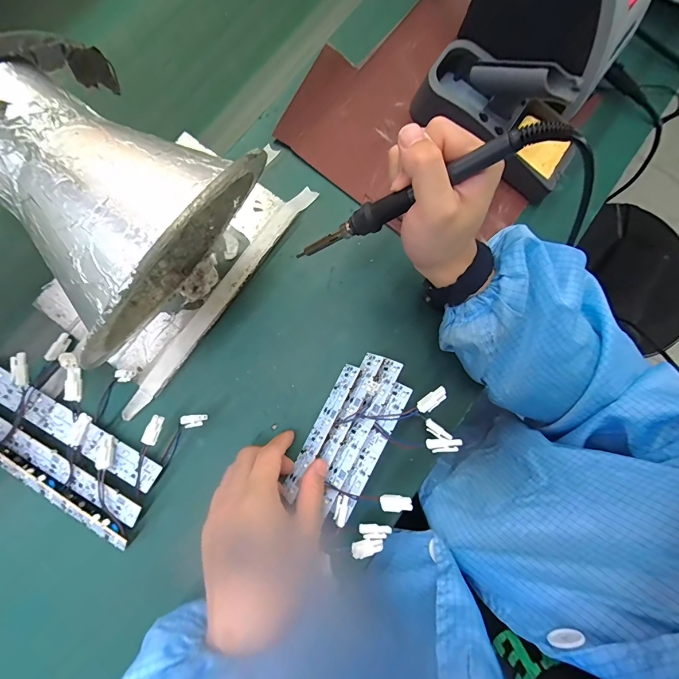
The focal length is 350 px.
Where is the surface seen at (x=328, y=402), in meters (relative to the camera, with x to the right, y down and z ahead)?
(-0.010, 0.058, 0.326)

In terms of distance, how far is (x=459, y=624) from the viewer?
235 millimetres

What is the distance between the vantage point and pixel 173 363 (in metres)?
0.323

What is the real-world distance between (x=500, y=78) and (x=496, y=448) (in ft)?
1.179

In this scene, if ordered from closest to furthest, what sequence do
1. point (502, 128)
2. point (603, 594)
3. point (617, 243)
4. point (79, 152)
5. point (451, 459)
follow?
point (79, 152) → point (603, 594) → point (502, 128) → point (451, 459) → point (617, 243)

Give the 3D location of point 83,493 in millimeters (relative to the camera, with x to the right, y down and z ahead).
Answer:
(-212, 128, 293)

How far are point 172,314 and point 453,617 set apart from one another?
328mm

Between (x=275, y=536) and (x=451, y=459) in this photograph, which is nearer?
(x=275, y=536)

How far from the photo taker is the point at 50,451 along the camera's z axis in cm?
29.2

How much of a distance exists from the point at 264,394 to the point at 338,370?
74mm

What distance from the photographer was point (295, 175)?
36.2 cm

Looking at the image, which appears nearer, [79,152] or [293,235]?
[79,152]

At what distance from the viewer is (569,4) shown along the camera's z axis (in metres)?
0.317

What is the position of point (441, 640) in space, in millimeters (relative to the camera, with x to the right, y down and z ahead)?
(66, 195, 229)

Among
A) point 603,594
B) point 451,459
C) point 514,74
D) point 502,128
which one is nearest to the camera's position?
point 603,594

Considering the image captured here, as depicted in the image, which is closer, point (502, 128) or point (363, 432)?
point (363, 432)

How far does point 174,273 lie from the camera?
11.86 inches

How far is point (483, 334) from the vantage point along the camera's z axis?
0.278 metres

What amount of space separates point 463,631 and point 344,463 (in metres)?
0.137

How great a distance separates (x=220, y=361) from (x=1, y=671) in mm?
301

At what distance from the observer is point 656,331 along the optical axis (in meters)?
0.787

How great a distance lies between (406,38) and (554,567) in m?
0.501

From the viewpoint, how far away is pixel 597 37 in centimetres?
32.1
